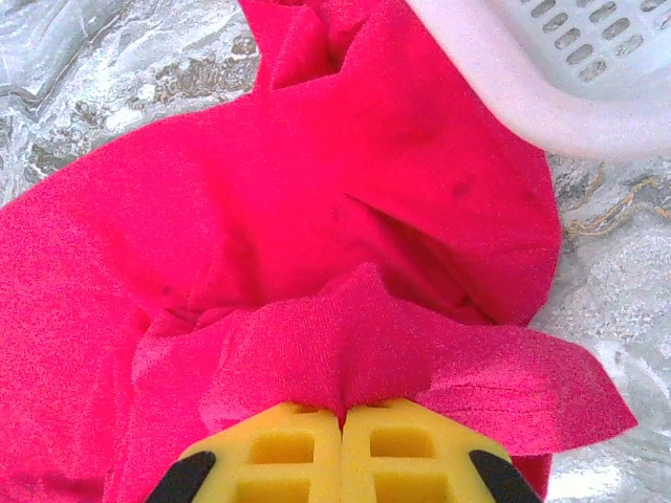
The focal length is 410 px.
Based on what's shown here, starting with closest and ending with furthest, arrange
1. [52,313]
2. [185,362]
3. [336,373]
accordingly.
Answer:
[336,373]
[185,362]
[52,313]

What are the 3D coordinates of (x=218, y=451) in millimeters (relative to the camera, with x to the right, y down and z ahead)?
(-19, 32, 65)

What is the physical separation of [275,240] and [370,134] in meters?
0.093

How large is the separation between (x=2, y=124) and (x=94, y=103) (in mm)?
126

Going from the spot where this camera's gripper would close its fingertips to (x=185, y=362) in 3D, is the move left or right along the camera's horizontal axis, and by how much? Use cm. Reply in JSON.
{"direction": "left", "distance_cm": 8.3}

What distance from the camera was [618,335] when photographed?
184mm

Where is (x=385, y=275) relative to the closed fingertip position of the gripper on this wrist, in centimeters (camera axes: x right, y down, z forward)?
(2.3, -2.4, 10.7)

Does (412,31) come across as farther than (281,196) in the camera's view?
No

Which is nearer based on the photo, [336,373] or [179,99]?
[336,373]

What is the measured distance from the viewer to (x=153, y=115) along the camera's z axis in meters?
0.297

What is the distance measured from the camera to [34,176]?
1.174ft

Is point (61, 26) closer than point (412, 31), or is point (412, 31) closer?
point (412, 31)

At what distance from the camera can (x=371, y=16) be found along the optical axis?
17.5cm

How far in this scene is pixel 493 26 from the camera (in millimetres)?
107

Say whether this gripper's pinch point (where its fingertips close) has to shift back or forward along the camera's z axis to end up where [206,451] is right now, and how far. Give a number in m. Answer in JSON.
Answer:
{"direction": "back", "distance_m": 0.029}

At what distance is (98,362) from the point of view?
31.0cm

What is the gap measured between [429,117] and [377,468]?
156 millimetres

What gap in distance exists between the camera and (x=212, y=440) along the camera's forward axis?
6.8 centimetres

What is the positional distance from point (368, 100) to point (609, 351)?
15.8 centimetres

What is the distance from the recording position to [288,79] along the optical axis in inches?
7.40

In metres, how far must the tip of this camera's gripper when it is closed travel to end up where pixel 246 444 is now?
0.031

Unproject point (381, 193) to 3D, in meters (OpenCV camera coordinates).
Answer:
(0.021, -0.028, 0.196)

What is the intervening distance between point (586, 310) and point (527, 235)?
50 millimetres

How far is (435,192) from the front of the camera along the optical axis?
187 millimetres

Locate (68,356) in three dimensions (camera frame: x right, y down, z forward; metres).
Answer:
(-0.217, 0.085, 0.328)

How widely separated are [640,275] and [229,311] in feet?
0.687

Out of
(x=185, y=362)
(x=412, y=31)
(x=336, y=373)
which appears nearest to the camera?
(x=336, y=373)
